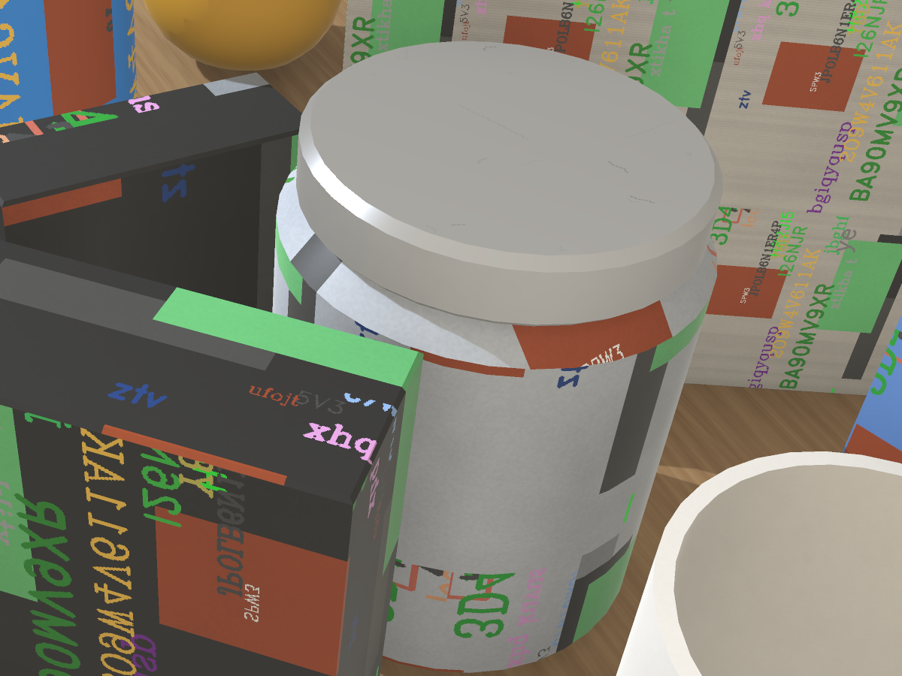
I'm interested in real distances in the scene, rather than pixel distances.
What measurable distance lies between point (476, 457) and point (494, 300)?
0.109ft

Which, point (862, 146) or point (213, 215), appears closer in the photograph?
point (213, 215)

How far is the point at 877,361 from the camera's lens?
361mm

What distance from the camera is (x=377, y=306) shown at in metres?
0.222

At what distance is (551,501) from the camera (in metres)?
0.242

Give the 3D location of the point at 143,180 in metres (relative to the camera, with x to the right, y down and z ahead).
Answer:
(-0.065, -0.033, 0.271)

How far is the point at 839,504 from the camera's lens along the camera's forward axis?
210 millimetres

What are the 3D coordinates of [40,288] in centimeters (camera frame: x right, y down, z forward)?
(-6.9, -0.8, 21.7)

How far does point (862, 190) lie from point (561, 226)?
0.137m

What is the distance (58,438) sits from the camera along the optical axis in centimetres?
19.6

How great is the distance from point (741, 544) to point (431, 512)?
2.35 inches

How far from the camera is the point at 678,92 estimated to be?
30.5cm

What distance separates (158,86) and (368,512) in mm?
295

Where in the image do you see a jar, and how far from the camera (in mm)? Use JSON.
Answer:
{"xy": [513, 316], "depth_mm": 216}

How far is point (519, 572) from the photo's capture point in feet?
0.833

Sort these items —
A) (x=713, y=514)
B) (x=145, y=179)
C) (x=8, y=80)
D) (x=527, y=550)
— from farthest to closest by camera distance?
1. (x=8, y=80)
2. (x=145, y=179)
3. (x=527, y=550)
4. (x=713, y=514)

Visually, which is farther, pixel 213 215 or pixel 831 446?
pixel 831 446

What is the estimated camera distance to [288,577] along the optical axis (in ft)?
0.662
